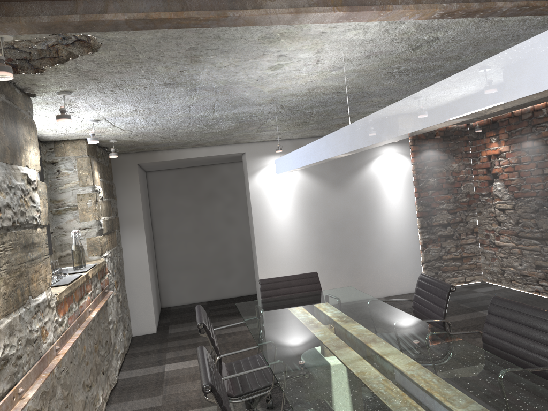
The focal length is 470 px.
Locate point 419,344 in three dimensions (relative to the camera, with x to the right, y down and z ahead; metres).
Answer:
(0.68, 0.65, 2.23)

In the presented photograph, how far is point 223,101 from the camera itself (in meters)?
3.24

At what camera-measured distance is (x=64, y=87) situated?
97.0 inches

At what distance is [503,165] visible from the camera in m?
4.49

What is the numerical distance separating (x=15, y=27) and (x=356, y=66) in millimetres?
1780

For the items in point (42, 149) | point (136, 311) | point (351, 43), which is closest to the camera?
point (351, 43)

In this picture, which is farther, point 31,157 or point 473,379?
point 31,157

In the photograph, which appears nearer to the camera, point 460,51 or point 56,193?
point 460,51

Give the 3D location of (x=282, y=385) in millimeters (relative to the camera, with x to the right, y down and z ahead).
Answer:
(34, 728, 1924)

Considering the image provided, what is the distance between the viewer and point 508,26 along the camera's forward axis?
7.33 ft

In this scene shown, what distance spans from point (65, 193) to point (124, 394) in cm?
177

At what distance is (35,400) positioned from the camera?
209 centimetres

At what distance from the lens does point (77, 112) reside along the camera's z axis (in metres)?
3.10

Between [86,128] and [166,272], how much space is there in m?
3.65

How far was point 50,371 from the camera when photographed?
2156mm

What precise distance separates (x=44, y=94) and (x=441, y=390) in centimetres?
240

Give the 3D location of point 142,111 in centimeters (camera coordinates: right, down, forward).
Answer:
(-91, -65, 329)

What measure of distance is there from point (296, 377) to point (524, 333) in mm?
1088

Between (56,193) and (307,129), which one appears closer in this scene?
(56,193)

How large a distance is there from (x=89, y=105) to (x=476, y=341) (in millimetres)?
3677

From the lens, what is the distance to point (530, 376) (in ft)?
5.77

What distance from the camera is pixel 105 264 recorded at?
13.7ft

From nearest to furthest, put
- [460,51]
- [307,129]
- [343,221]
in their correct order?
[460,51]
[307,129]
[343,221]
